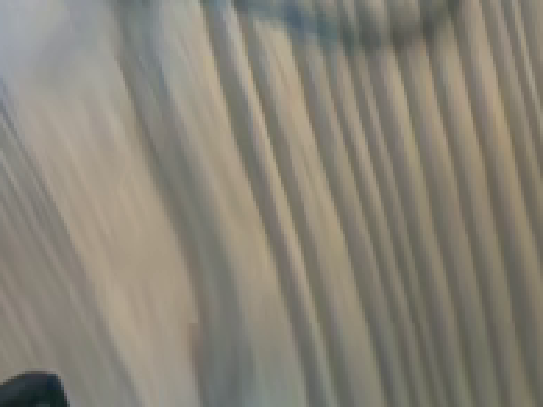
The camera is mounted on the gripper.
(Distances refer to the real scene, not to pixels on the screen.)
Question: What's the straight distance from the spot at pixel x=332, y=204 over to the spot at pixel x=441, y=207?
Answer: Approximately 0.027 metres

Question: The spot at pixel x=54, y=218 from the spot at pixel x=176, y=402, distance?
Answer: Approximately 0.056 metres

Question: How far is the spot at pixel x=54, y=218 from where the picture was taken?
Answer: Approximately 0.242 metres

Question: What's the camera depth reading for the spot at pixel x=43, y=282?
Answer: Approximately 0.248 metres

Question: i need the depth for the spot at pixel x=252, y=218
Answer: Approximately 0.232 metres

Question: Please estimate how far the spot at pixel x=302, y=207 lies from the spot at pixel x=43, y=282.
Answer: Approximately 0.067 metres

